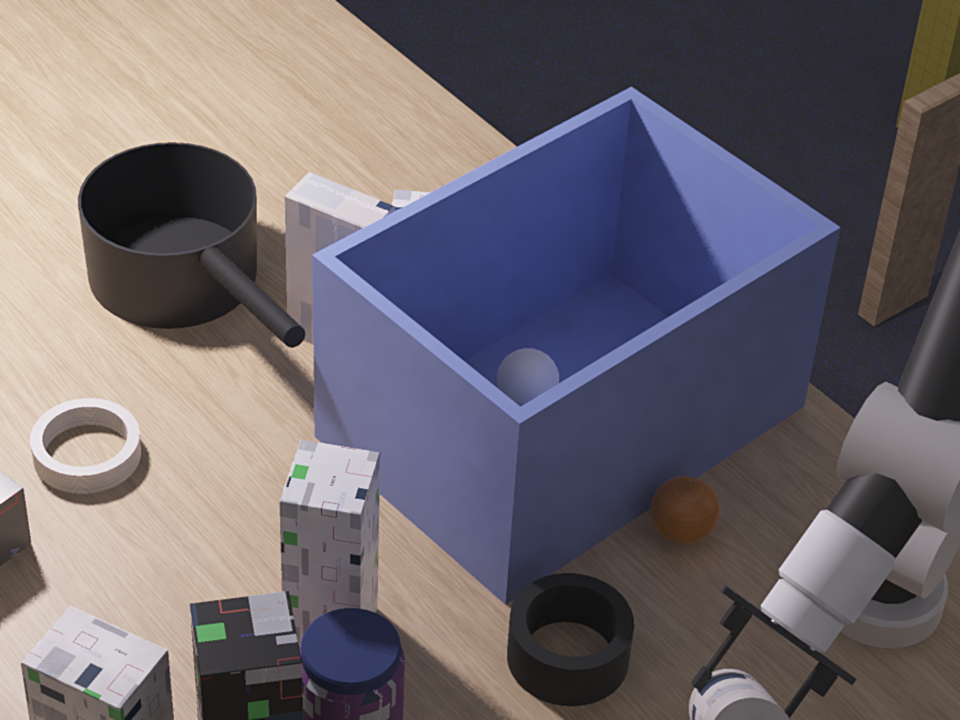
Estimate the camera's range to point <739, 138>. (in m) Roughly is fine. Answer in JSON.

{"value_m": 3.8}

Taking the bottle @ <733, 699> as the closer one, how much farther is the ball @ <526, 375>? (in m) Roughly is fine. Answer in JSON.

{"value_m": 0.5}

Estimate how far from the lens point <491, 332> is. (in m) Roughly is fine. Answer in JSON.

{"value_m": 2.1}

